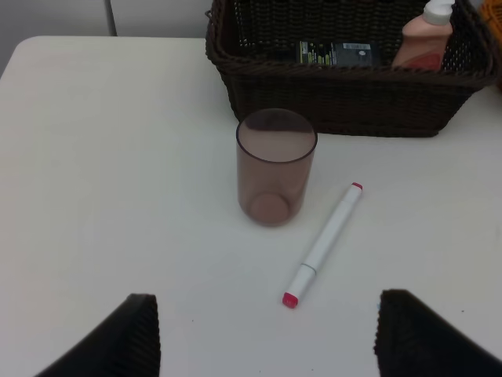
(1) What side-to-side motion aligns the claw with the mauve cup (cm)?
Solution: 1.5 to the right
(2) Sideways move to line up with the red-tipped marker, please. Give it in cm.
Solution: 6.3 to the right
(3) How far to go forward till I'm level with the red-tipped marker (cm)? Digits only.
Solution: 27.9
